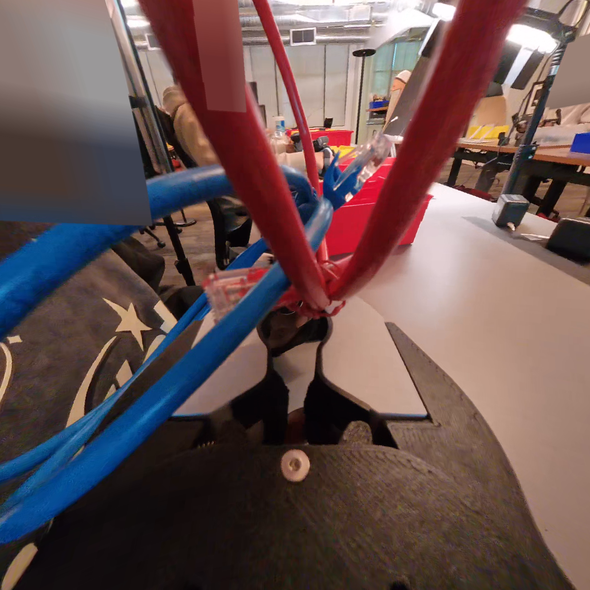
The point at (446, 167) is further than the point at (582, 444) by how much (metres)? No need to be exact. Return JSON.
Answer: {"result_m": 4.06}
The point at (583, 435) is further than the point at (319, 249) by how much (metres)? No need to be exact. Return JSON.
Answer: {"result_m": 0.10}
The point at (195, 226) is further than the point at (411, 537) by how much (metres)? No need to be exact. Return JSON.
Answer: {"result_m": 2.81}
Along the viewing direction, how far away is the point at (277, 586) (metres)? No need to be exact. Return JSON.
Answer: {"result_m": 0.04}
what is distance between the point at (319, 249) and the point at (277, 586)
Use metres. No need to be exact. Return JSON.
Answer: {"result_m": 0.11}
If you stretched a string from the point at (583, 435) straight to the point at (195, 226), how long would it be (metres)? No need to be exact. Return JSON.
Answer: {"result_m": 3.11}
